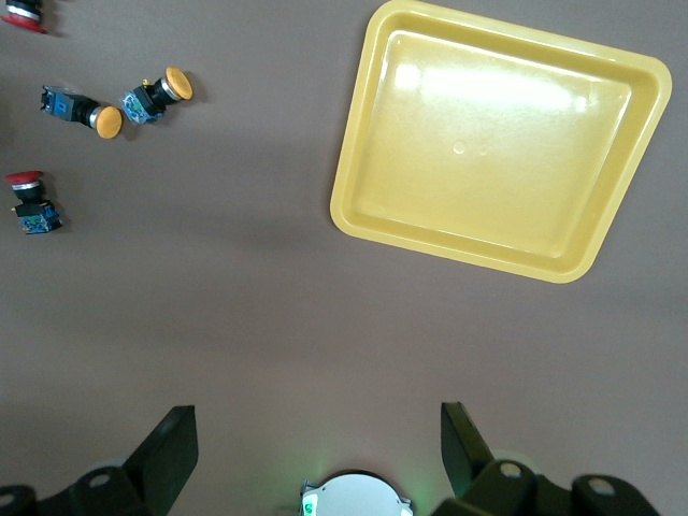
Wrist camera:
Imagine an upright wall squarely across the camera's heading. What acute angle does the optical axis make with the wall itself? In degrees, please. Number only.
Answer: 20
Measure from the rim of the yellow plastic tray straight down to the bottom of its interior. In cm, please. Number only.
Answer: 2.7
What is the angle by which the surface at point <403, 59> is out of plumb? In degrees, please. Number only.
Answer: 89
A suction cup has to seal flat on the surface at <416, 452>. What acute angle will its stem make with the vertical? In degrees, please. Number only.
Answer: 0
